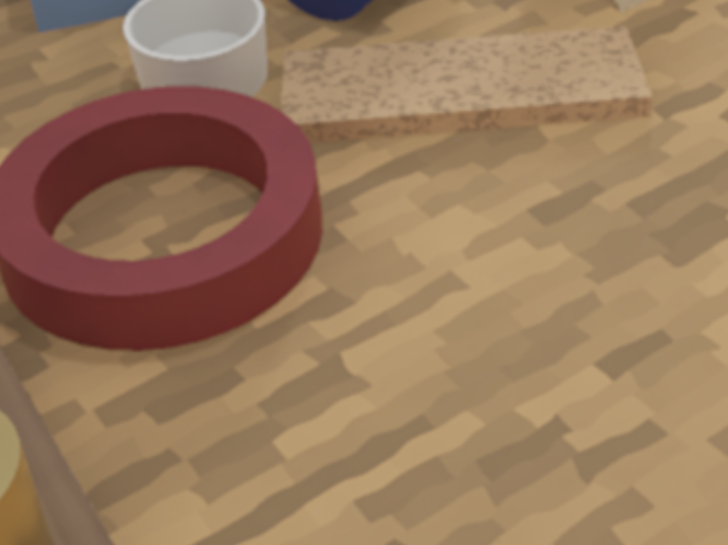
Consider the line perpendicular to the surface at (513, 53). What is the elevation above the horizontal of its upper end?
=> 81 degrees
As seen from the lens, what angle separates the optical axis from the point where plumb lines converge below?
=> 48 degrees
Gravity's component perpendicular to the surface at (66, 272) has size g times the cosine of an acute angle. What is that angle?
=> 0 degrees
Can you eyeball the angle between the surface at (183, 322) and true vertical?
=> 0 degrees
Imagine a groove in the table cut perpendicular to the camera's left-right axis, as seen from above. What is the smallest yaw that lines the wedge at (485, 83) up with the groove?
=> 87 degrees
